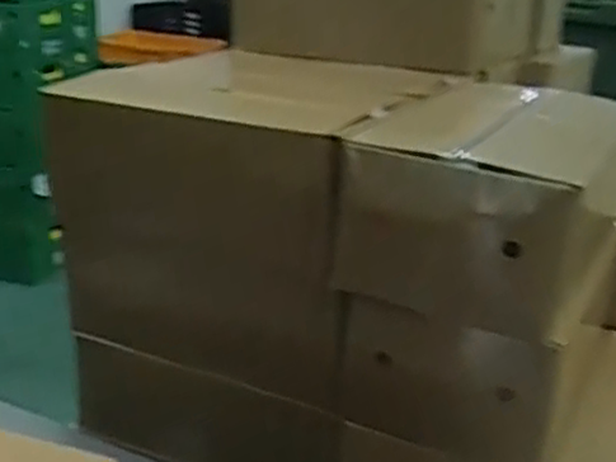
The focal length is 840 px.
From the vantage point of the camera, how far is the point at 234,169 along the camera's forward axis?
928mm

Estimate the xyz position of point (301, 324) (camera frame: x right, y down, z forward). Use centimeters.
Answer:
(-0.7, 10.6, 94.5)

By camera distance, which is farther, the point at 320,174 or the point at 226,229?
the point at 226,229

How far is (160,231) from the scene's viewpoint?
1.008 meters

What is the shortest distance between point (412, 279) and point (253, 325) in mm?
250

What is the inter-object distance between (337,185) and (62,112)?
373 mm

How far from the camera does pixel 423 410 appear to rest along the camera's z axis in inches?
34.68

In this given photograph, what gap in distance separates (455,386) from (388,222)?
18.8 cm

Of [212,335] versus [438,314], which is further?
[212,335]

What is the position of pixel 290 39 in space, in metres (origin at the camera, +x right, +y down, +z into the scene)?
(-0.026, -0.283, 1.237)

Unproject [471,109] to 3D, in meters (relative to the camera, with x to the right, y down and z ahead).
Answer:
(0.192, -0.142, 0.976)

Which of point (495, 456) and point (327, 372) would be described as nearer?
point (495, 456)

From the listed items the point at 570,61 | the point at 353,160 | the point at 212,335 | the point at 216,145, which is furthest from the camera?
the point at 570,61

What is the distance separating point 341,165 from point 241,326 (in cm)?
26.7

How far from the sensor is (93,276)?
106.9 centimetres

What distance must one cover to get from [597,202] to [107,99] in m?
0.657

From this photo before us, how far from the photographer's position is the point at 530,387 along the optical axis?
807 millimetres

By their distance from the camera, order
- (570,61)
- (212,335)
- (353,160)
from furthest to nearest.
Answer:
(570,61) > (212,335) > (353,160)

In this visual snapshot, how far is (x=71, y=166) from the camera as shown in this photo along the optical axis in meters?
1.026

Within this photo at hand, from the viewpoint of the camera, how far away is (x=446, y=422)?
869mm

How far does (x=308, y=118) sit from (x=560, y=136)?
278mm

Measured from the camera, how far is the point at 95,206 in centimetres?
103.7

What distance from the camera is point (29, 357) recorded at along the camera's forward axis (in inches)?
96.26
